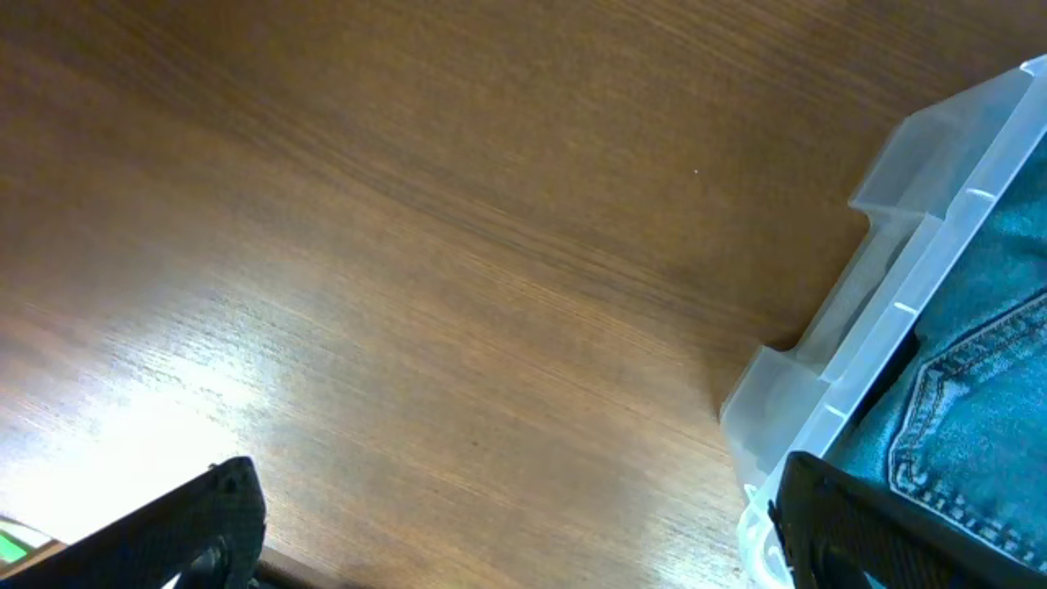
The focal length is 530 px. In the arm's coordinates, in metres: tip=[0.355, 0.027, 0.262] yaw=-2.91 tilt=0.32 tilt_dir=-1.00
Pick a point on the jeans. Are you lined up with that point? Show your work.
Jeans: pixel (984, 426)
Where the gripper would land: (568, 285)
Error right in the image ≈ 0.187 m
Error up in the image ≈ -0.041 m
Image right, in the arm's axes = (cos(yaw), sin(yaw)) = (cos(-2.91), sin(-2.91)) = (-0.973, -0.230)
Image up, in the arm's axes = (-sin(yaw), cos(yaw)) = (0.230, -0.973)
Move = error right × image right + error up × image up = 0.187 × (-0.973, -0.230) + (-0.041) × (0.230, -0.973) = (-0.191, -0.003) m
Goal = tip + move = (0.355, 0.027) + (-0.191, -0.003) = (0.164, 0.024) m
Distance to move = √((-0.191)² + (-0.003)²) = 0.191 m
Lined up (within 0.02 m)? 0.191 ≥ 0.02, so no
